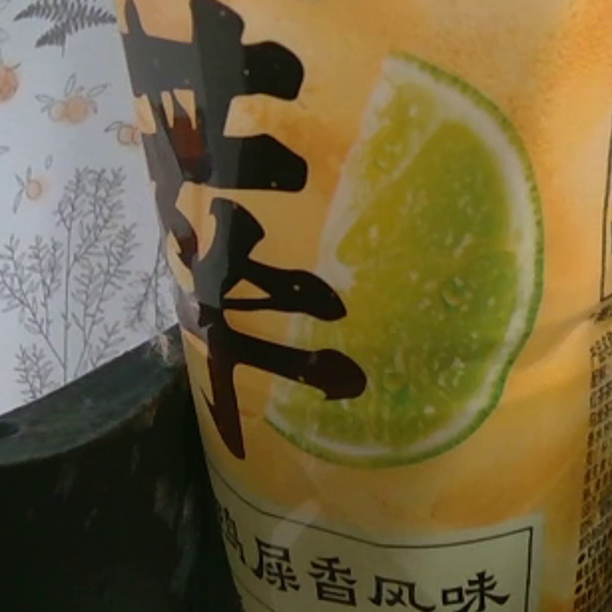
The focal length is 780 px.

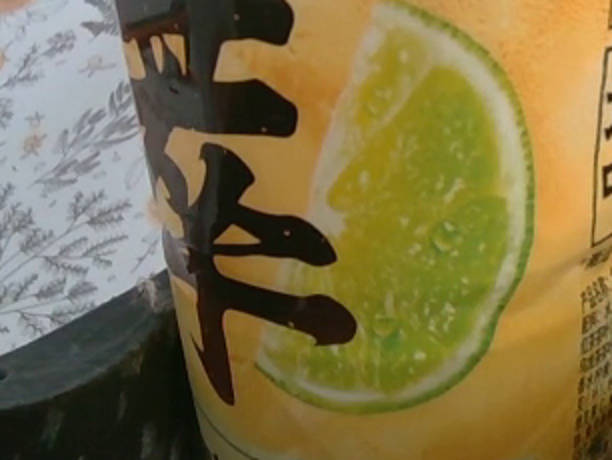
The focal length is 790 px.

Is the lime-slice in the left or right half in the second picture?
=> Right.
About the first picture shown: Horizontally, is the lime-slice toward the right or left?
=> Right.
